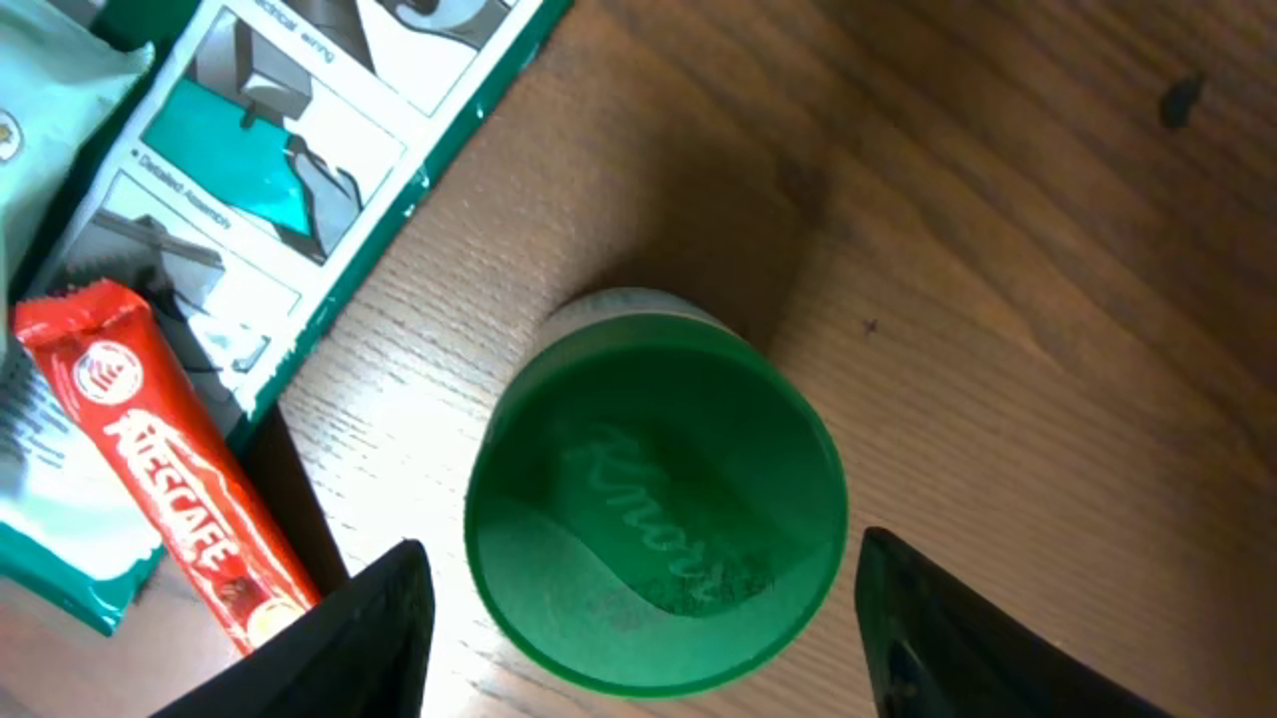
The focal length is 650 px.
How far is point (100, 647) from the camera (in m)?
0.20
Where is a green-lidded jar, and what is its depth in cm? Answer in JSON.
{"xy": [659, 497], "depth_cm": 10.9}
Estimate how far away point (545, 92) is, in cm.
17.3
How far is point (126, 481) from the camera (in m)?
0.16
